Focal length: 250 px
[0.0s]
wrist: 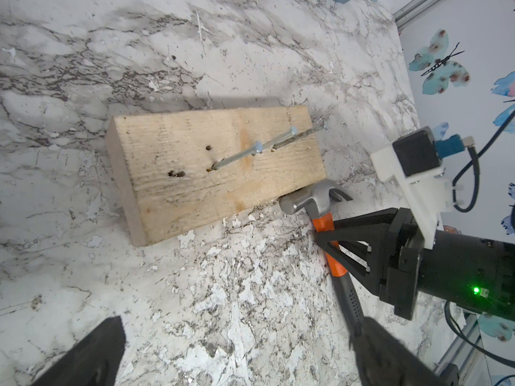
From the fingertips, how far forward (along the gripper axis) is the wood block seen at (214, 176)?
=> 4.3 inches in the pointing direction.
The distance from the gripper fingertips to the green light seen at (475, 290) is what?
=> The gap is 7.8 inches.
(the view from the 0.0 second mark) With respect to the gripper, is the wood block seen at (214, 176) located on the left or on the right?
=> Left, judging by the image.
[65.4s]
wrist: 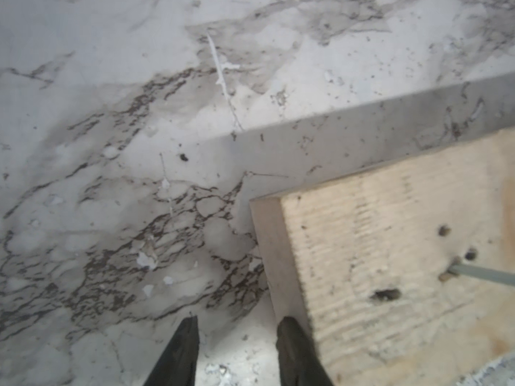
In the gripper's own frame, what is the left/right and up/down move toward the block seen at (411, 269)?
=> Adjust 2.6 inches to the right and 0.8 inches up.
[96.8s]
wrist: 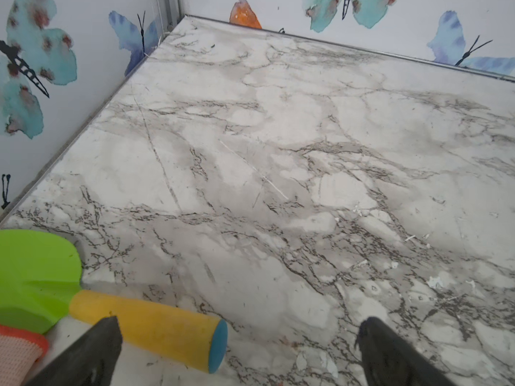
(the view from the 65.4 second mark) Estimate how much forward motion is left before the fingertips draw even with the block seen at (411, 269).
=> The block seen at (411, 269) is 0.3 inches ahead.
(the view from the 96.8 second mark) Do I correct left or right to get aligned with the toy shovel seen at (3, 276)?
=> Left.
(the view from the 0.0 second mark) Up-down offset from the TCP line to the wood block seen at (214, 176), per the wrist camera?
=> It's 0.5 inches up.
